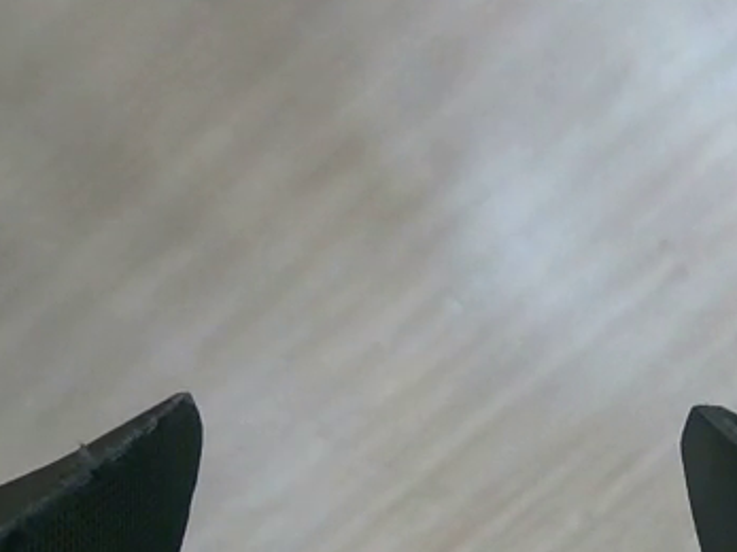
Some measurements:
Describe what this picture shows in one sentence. Two dark gripper fingers reach in from the bottom corners over a blurry, pale surface with diagonal streaks like wood grain.
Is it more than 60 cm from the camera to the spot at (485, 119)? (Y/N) N.
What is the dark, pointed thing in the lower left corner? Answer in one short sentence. It is one of the gripper's fingers.
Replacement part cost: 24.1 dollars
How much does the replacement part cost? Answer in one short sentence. The replacement part costs 24.1 dollars.
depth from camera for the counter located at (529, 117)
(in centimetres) 29
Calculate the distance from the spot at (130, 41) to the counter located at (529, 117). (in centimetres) 13
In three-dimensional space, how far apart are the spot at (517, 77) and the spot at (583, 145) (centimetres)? 3
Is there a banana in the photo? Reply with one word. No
